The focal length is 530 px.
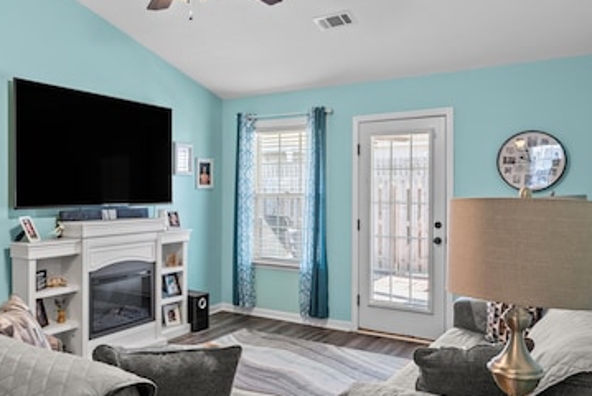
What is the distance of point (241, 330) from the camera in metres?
5.12

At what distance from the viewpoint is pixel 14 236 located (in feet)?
12.3

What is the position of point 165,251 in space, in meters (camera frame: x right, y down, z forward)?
(-1.28, 0.52, 5.11)

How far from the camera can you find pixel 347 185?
5273 mm

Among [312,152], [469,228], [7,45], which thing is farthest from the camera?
[312,152]

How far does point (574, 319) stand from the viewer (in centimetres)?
216

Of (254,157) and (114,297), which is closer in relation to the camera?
(114,297)

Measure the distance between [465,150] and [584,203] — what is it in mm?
3546

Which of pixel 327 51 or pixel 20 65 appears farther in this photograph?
pixel 327 51

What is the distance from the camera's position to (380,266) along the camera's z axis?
5149 mm

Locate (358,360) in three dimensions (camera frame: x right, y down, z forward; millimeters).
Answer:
(482, 1288, 4326)

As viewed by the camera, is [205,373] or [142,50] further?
[142,50]

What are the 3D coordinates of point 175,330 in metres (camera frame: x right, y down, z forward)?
(-1.15, 1.25, 4.97)

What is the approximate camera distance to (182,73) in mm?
5289

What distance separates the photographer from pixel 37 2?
385 centimetres

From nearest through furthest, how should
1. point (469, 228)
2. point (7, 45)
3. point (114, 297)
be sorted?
point (469, 228), point (7, 45), point (114, 297)

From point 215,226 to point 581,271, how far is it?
4.87m

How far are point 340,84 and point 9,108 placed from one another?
300 cm

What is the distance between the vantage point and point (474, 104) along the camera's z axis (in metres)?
4.69

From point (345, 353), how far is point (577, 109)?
2648mm

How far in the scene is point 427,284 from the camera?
4.91 metres

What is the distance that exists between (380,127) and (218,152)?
1.85 metres

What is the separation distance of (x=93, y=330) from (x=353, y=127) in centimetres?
298
